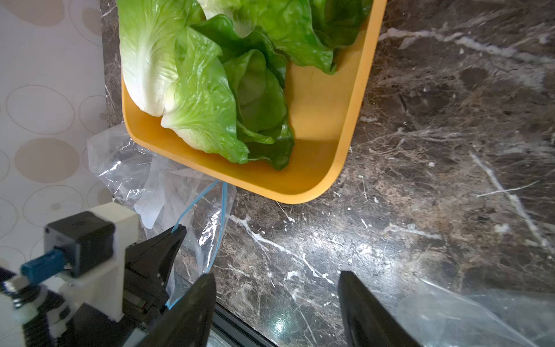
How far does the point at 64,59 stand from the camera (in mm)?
473

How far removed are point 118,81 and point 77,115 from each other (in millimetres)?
173

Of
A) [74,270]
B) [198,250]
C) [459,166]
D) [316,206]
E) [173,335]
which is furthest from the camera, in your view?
[198,250]

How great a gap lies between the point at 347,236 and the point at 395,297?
0.238ft

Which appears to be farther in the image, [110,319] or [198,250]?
[198,250]

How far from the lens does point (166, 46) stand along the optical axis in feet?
0.793

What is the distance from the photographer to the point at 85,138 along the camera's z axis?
1.731 ft

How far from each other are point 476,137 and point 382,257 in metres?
0.132

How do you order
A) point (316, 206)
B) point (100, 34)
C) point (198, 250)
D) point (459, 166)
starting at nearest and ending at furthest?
point (459, 166), point (316, 206), point (198, 250), point (100, 34)

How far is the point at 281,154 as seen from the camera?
0.229m

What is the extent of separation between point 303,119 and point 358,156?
0.073 metres

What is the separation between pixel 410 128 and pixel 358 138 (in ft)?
0.150

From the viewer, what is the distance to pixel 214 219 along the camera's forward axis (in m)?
0.335

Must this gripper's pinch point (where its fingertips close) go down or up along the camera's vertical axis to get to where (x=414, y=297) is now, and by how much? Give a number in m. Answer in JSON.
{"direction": "down", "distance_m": 0.067}

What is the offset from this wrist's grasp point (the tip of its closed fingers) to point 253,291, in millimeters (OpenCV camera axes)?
(-36, 126, 213)

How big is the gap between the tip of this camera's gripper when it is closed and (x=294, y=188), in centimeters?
9.8

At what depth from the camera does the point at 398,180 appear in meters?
0.192

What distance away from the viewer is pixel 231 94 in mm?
151

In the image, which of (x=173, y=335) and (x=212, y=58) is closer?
(x=173, y=335)

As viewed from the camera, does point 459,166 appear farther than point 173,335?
Yes

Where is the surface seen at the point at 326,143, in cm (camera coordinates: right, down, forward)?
(5.6, -3.0, 22.0)

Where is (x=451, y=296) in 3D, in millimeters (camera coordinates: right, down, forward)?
(163, 108, 180)

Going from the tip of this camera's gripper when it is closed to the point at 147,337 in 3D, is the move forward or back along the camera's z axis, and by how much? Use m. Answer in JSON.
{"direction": "back", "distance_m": 0.036}

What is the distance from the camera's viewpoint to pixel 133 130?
11.98 inches

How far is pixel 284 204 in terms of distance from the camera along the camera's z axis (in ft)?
0.857

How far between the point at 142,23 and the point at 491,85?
350 mm

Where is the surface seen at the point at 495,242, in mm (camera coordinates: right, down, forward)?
(183, 55, 161)
